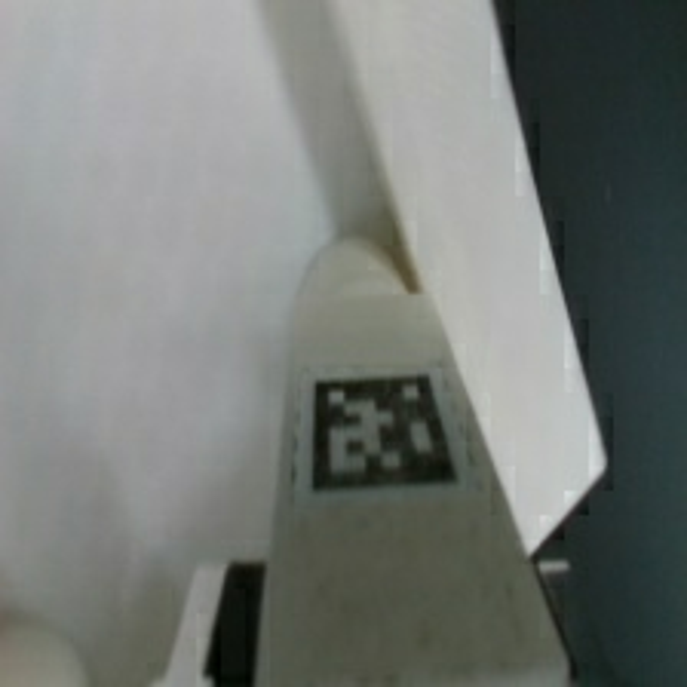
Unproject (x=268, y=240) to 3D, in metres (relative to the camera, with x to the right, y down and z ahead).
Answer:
(-0.021, -0.014, 0.126)

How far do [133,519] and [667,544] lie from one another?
0.17m

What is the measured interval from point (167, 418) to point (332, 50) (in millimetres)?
71

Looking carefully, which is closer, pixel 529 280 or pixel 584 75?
pixel 529 280

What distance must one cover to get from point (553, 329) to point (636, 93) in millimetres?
53

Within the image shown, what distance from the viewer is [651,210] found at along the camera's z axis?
14.1 cm

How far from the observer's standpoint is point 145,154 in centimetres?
11.9

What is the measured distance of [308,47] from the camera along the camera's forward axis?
11.8 centimetres

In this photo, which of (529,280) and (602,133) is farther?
(602,133)

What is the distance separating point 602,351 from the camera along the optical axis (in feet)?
0.48

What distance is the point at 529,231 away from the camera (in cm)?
10.7

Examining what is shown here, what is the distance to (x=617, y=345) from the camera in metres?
0.15

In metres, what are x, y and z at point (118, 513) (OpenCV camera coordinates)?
(-0.065, 0.028, 0.137)

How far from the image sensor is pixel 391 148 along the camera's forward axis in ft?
0.33

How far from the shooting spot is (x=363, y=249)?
0.402 feet

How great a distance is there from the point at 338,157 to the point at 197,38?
37mm

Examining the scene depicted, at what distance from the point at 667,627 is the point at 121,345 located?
0.19 meters

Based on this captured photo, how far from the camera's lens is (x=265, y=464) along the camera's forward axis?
138 millimetres

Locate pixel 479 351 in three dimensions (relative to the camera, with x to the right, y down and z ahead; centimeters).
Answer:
(3.0, 0.2, 11.1)
